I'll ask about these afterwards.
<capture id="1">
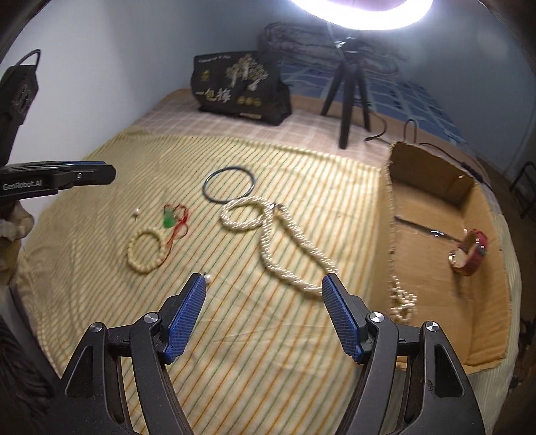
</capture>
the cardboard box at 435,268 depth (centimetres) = 17.1
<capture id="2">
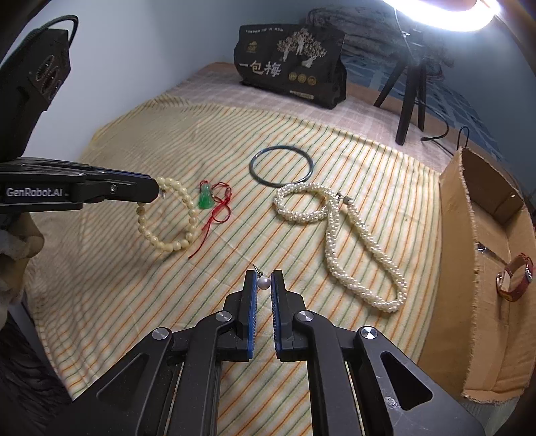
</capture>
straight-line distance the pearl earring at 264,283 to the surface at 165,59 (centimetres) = 57.3
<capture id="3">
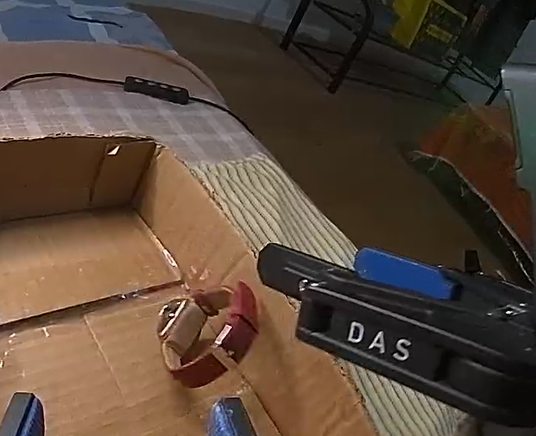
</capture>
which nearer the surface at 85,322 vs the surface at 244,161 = surface at 85,322
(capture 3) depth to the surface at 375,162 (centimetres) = 157.8
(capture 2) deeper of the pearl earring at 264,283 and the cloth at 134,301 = cloth
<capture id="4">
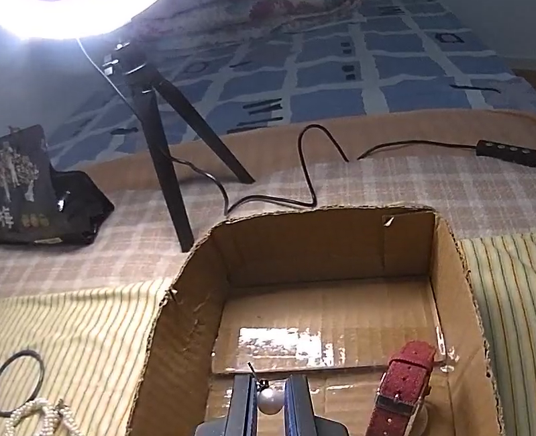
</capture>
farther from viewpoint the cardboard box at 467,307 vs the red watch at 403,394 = cardboard box
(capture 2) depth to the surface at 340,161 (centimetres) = 22.0
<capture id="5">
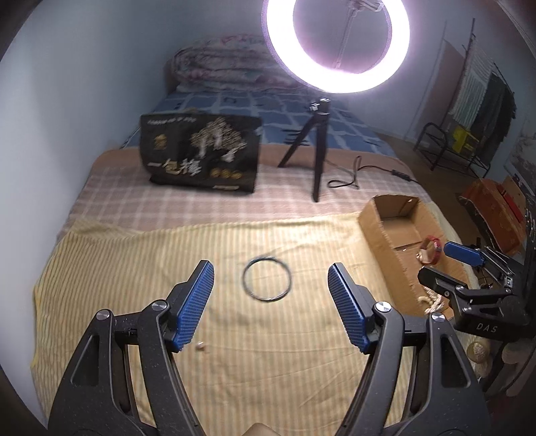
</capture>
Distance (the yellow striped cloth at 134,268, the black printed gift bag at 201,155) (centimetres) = 22.4
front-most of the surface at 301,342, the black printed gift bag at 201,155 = surface at 301,342
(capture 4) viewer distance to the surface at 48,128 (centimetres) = 91.1
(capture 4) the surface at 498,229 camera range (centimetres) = 30.9
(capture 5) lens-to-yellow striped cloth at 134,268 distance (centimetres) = 25.4
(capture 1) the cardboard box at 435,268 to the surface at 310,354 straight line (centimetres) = 17.1
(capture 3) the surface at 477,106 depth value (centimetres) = 163.8
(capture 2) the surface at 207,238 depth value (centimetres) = 17.8
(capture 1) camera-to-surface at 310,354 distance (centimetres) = 14.5
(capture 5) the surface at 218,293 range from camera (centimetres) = 26.1
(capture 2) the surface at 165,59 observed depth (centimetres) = 36.0
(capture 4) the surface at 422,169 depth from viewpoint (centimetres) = 39.7
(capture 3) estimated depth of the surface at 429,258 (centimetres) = 131.1
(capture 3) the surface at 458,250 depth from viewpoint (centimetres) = 143.4
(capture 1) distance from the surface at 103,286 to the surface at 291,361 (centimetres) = 22.7
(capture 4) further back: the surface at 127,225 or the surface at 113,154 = surface at 113,154
